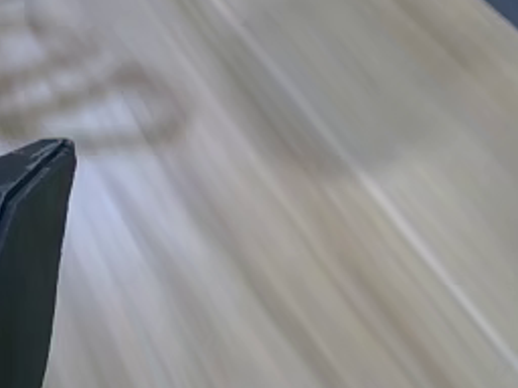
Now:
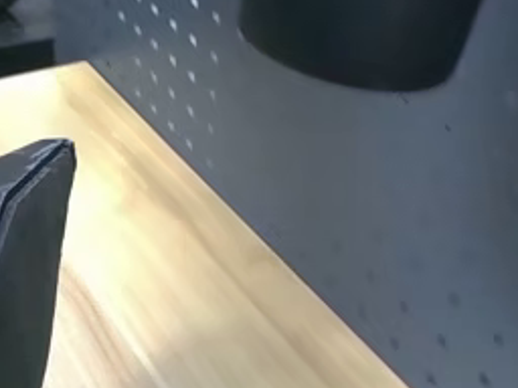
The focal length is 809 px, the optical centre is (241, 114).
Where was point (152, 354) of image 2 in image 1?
[243, 16]
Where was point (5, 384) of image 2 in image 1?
on the gripper
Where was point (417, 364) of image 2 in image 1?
out of view
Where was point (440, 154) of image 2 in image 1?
out of view
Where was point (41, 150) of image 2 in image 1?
on the gripper
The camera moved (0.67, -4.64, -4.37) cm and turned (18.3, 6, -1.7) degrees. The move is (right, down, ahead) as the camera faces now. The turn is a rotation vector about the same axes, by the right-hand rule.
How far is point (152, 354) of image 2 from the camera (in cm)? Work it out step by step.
Same point in image 1: (243, 16)
Lens distortion: small
Corrected for the turn = (243, 16) rotated by (-18.3, -6, 1.7) degrees = (156, 276)
Parallax in y = 276 − 354 = -78 px
Pixels from centre = 276 − 114 = 162 px
Depth = (focal length × move down − pixels from centre × move ahead) ÷ parallax = (809 × (-4.64) − 162 × (-4.37)) ÷ (-78) = (-3753.76 − (-707.94)) ÷ (-78) = -3045.82 ÷ (-78) = 39.0 cm
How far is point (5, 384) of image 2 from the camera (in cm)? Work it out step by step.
Same point in image 1: it moves with the camera, so can't triangulate
Estimated depth ≈ 9.3 cm
